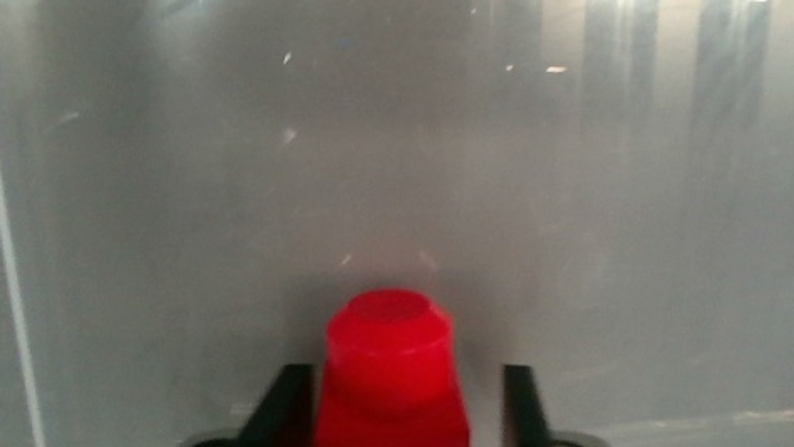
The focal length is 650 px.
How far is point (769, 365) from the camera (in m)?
0.175
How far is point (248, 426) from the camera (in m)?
0.128
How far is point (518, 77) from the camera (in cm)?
14.7
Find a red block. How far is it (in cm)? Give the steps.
Position in the image: (391, 442)
Edge pixels: (314, 431), (469, 431)
Apparent span = 469 - 314 = 155 px
Actual span ~ 3.0 cm
Distance from the camera = focal length * actual span / apparent span = 650 * 3.0 / 155 = 12.6 cm
